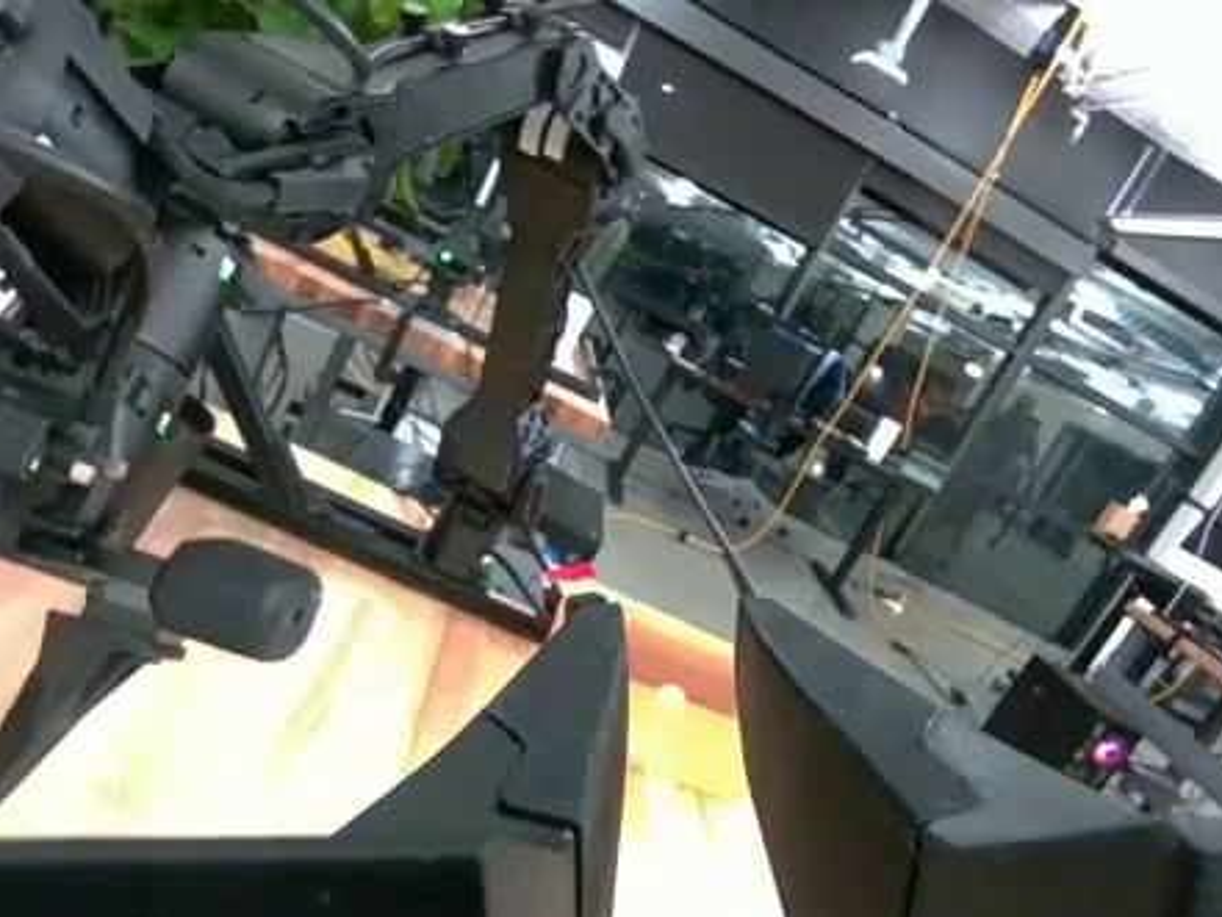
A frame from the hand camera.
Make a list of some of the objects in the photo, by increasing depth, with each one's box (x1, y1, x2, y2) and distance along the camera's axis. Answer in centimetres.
white ceiling lamp: [851, 0, 931, 86]; 421.5 cm
black computer monitor: [737, 321, 826, 402]; 443.3 cm
black desk: [601, 277, 720, 416]; 444.7 cm
black desk: [607, 349, 751, 504]; 445.5 cm
black desk: [809, 438, 948, 618]; 481.4 cm

